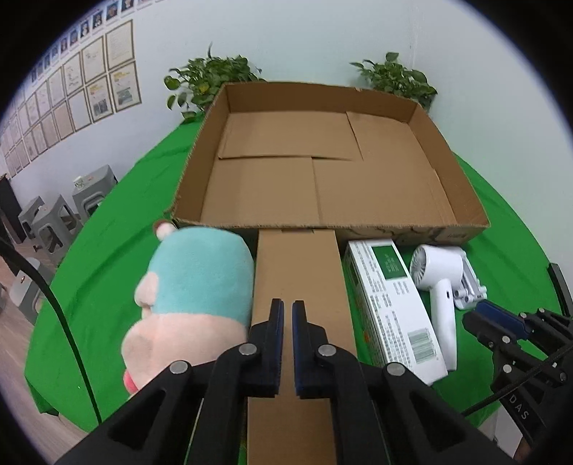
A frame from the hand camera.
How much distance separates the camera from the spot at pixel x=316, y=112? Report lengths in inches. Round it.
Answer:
16 in
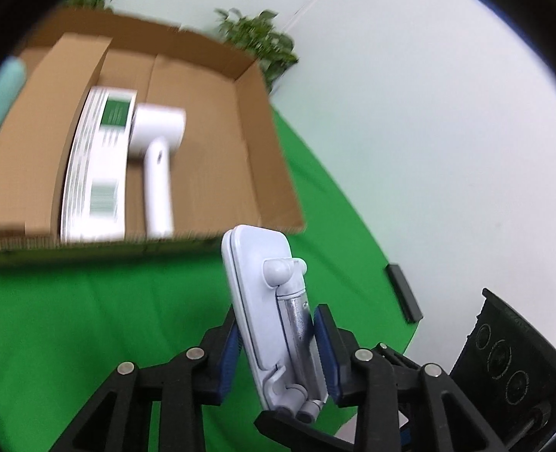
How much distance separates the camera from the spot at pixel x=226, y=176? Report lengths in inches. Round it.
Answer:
12 in
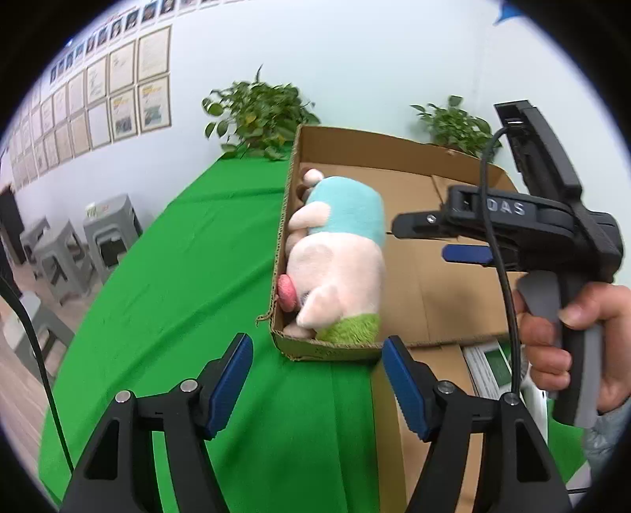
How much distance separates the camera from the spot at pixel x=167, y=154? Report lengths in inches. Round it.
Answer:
40 in
